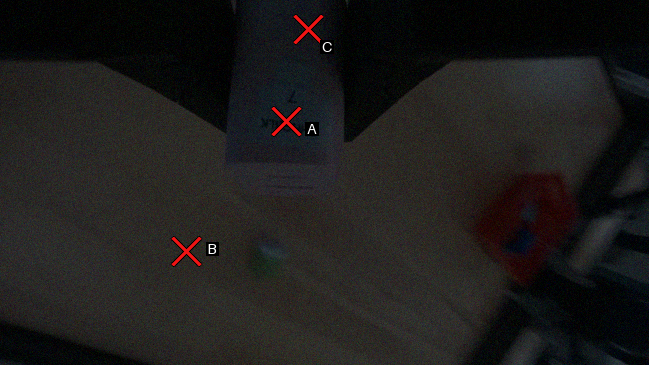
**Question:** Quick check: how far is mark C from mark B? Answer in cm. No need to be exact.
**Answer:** Somewhere around 31 cm.

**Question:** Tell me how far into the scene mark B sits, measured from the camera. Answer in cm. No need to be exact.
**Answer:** It's 33 cm away.

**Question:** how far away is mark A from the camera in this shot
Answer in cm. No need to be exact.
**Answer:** Estimated at 7 cm.

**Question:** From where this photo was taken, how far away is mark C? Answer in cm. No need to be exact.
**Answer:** It's roughly 7 cm from the lens.

